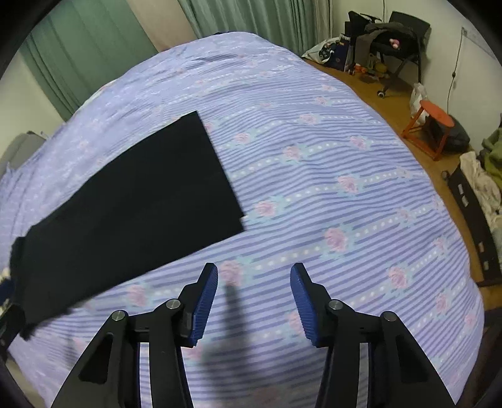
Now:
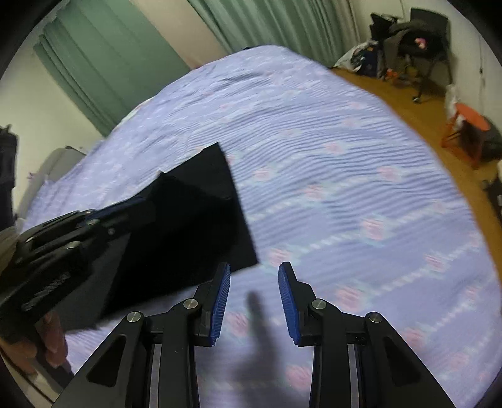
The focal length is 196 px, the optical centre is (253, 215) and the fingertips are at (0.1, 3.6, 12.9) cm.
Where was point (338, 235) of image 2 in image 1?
[317, 186]
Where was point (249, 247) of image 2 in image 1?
[234, 202]
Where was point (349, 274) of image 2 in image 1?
[331, 217]
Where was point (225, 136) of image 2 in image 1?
[202, 106]
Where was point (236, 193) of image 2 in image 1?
[216, 155]
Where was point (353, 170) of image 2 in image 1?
[327, 136]
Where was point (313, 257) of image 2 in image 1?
[297, 205]
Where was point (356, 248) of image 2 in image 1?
[334, 197]
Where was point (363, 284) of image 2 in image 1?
[344, 227]
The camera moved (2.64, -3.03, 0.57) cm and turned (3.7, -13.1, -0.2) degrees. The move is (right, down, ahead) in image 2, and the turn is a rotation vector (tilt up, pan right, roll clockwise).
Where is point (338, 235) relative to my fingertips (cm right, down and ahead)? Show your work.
Match in image 1: (317, 186)
Lens distortion: too large to triangulate
Depth by eye ≈ 14.5 cm
Right of the camera ≈ 6.8 cm
Down from the camera ≈ 1.6 cm
From the fingertips = (right, down, depth) − fingertips = (6.8, 1.6, 14.5) − (0.1, 3.6, 12.9) = (6.7, -2.0, 1.6) cm
If I closed now, would that point be between the fingertips? no
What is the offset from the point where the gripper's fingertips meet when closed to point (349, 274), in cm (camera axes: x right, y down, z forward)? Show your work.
Match in image 1: (331, 217)
Lens distortion: too large to triangulate
Depth by eye ≈ 12.6 cm
Right of the camera ≈ 7.0 cm
Down from the camera ≈ 4.3 cm
From the fingertips = (right, down, depth) − fingertips = (7.0, 4.3, 12.6) − (0.1, 3.6, 12.9) = (6.9, 0.7, -0.3) cm
If I closed now, would that point be between the fingertips? no
